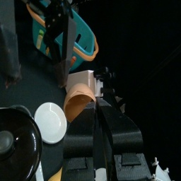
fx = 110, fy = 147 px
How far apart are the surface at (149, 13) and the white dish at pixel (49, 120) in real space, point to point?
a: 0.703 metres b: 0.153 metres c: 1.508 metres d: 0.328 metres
a
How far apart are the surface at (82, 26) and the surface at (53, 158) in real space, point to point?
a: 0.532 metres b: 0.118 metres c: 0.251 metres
a
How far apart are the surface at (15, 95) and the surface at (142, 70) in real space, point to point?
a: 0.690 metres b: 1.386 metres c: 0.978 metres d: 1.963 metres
a
